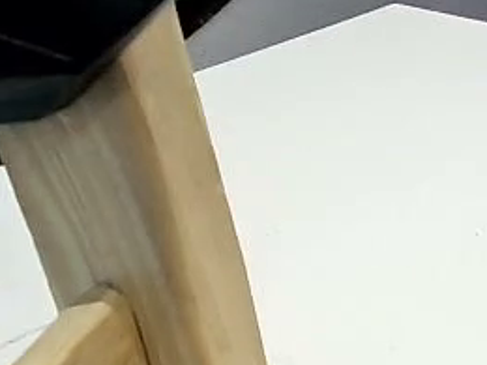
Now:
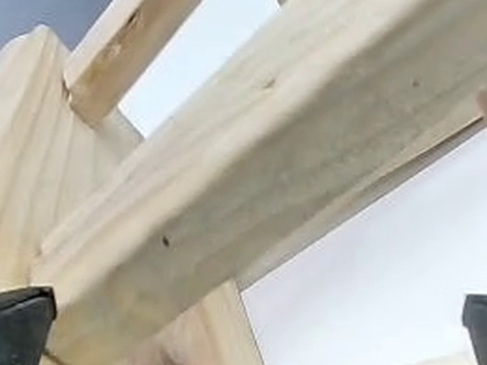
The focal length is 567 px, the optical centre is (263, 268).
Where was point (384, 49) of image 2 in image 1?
moved
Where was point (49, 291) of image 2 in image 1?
on the gripper
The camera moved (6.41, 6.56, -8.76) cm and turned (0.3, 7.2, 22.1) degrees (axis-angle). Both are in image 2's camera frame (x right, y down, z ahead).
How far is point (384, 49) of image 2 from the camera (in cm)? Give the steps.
Match in image 1: it moved, so can't triangulate
Estimated depth ≈ 8.4 cm
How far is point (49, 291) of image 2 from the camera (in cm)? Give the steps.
Match in image 1: it moves with the camera, so can't triangulate
Estimated depth ≈ 10.3 cm
